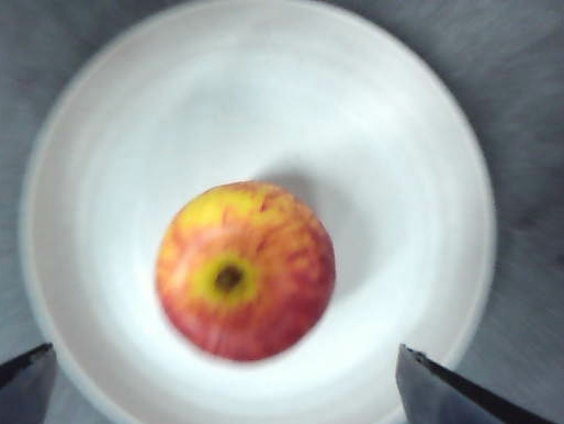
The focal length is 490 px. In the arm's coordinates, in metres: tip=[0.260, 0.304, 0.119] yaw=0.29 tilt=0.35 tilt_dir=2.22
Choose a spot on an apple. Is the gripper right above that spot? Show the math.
Apple: at (246, 269)
Spot straight below the gripper: (251, 329)
Error right in the picture ≈ -0.002 m
Error up in the picture ≈ 0.021 m
Picture right, in the arm's axes = (cos(yaw), sin(yaw)) = (cos(0.29), sin(0.29)) = (0.958, 0.286)
Picture up, in the arm's axes = (-sin(yaw), cos(yaw)) = (-0.286, 0.958)
Move = error right × picture right + error up × picture up = -0.002 × (0.958, 0.286) + 0.021 × (-0.286, 0.958) = (-0.008, 0.020) m
Goal = tip + move = (0.260, 0.304) + (-0.008, 0.020) = (0.252, 0.324) m
Length of the move = √((-0.008)² + 0.020²) = 0.022 m
Lined up (within 0.02 m)? 0.022 ≥ 0.02, so no
